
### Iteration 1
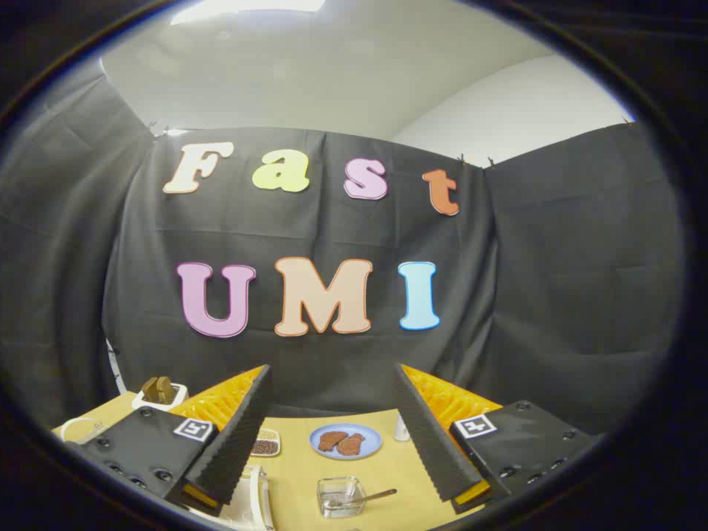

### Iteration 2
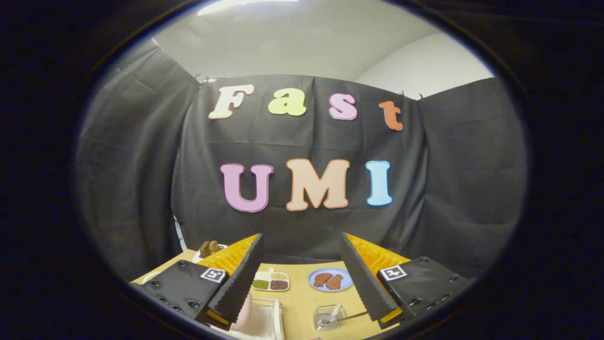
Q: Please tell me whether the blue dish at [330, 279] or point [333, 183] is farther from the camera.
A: point [333, 183]
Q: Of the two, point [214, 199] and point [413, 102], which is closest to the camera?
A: point [214, 199]
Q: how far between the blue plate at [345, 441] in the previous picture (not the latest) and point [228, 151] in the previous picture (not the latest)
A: approx. 54.4 inches
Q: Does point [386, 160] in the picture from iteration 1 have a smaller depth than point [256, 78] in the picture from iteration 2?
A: no
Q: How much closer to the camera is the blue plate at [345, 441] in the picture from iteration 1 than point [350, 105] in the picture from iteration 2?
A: 18.1 inches
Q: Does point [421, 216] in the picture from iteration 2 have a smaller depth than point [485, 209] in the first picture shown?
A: yes
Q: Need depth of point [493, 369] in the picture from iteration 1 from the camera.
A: approx. 35.5 inches
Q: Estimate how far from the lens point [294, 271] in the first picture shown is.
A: approx. 35.0 inches
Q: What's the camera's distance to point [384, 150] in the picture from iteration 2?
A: approx. 36.9 inches
